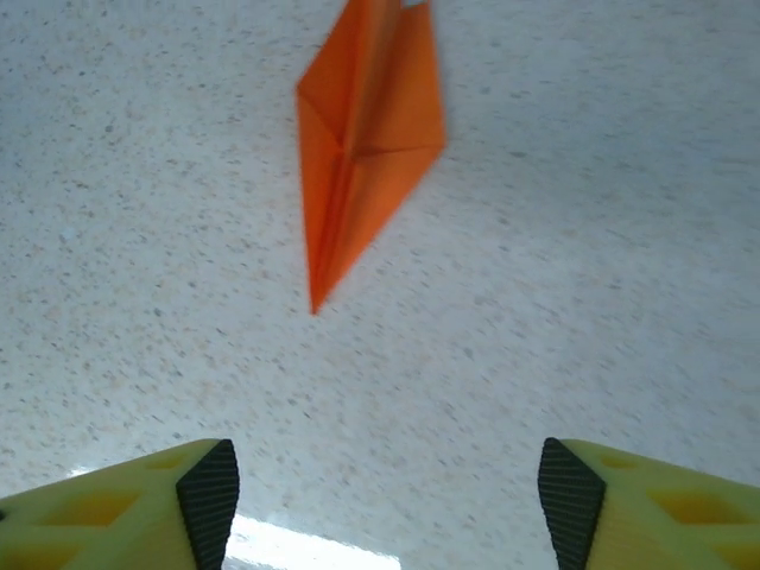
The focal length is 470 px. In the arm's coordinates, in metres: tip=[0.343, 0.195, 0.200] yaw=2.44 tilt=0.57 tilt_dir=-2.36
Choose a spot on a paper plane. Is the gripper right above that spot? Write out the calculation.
Paper plane: pixel (362, 143)
Going straight down, the gripper lands at: (369, 381)
Error right in the image ≈ -0.004 m
Error up in the image ≈ 0.144 m
Image right, in the arm's axes = (cos(yaw), sin(yaw)) = (cos(2.44), sin(2.44)) = (-0.764, 0.645)
Image up, in the arm's axes = (-sin(yaw), cos(yaw)) = (-0.645, -0.764)
Move = error right × image right + error up × image up = -0.004 × (-0.764, 0.645) + 0.144 × (-0.645, -0.764) = (-0.090, -0.113) m
Goal = tip + move = (0.343, 0.195) + (-0.090, -0.113) = (0.253, 0.082) m
Length of the move = √((-0.090)² + (-0.113)²) = 0.144 m
Lined up (within 0.02 m)? 0.144 ≥ 0.02, so no
